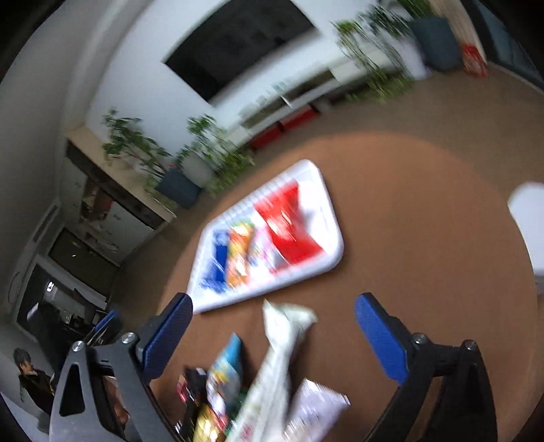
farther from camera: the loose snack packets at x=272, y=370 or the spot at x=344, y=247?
spot at x=344, y=247

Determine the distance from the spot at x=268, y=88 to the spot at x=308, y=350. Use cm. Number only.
218.4

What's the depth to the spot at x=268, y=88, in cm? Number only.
168.9

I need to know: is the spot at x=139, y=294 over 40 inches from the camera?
yes

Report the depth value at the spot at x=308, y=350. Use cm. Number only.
17.9

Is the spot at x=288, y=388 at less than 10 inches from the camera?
yes

